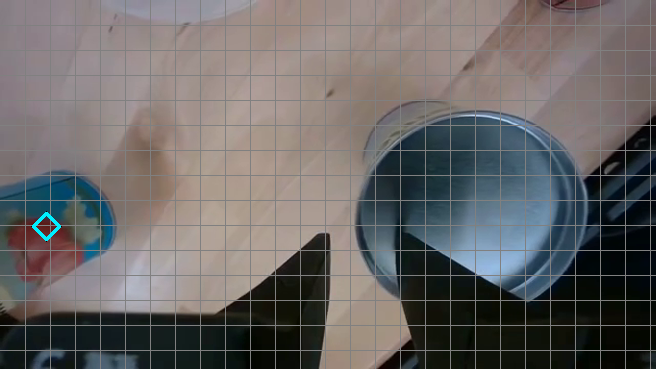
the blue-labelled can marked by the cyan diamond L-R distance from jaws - Left: 0.17 meters
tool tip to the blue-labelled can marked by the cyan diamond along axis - 0.07 meters
